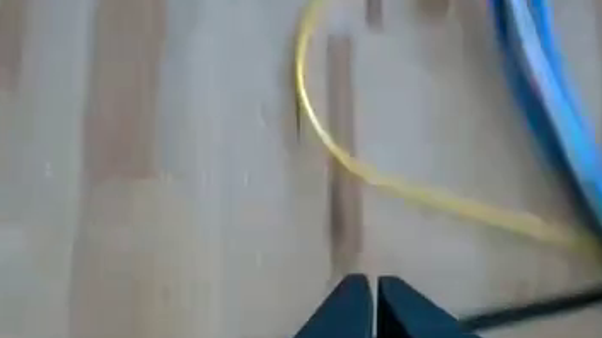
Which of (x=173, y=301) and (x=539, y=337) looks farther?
(x=173, y=301)

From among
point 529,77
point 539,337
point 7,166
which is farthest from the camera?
point 7,166

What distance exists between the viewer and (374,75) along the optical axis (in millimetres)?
189

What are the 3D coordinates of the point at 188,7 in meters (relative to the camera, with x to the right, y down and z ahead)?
(-0.041, -0.059, 0.211)

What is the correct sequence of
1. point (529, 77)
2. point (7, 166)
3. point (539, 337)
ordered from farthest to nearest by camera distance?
point (7, 166), point (529, 77), point (539, 337)

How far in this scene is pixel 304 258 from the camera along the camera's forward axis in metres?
0.17

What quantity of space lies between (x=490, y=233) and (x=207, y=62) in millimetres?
114

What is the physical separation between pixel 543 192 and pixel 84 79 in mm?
166

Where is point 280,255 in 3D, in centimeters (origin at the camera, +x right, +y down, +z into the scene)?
(-0.6, 2.8, 17.7)

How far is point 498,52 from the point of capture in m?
0.18

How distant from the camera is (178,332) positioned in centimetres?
17.6

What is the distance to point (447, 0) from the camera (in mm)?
191

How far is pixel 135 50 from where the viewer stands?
210 mm

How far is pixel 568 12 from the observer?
0.18 metres

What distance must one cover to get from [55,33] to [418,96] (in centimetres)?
14.0

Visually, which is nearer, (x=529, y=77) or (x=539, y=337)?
(x=539, y=337)

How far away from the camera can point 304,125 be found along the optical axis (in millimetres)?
189

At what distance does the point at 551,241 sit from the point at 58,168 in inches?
6.64

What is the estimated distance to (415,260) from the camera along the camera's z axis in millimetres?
169

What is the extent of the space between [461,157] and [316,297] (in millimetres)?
64

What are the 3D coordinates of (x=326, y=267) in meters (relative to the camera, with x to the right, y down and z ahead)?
(0.008, 0.031, 0.173)

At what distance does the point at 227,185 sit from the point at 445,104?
0.253 feet

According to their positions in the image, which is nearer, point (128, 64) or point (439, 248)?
point (439, 248)
